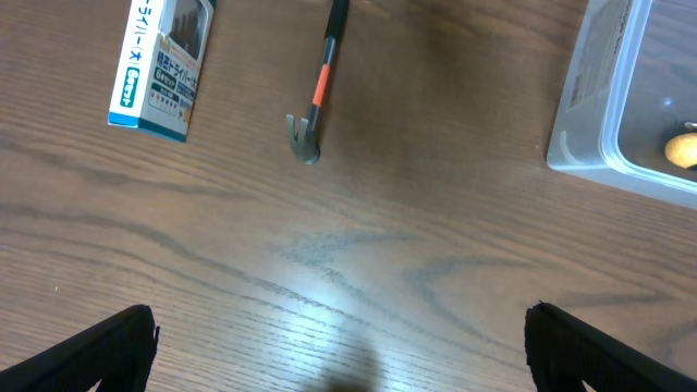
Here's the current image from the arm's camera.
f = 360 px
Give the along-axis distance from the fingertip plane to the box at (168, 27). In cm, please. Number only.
20.7

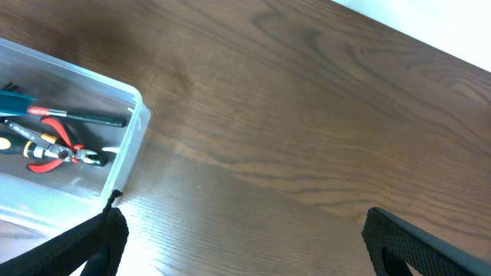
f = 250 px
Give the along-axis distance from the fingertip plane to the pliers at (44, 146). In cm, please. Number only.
23.3

